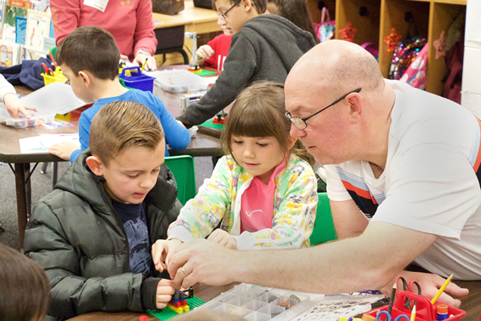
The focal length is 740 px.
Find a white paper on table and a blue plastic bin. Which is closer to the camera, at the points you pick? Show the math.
White paper on table: pixel (45, 142), depth ≈ 247.6 cm
Blue plastic bin: pixel (137, 79), depth ≈ 283.1 cm
Depths: 247.6 < 283.1
Answer: white paper on table
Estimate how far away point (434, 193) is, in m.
1.65
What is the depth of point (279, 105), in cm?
205.9
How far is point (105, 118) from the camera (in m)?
1.96
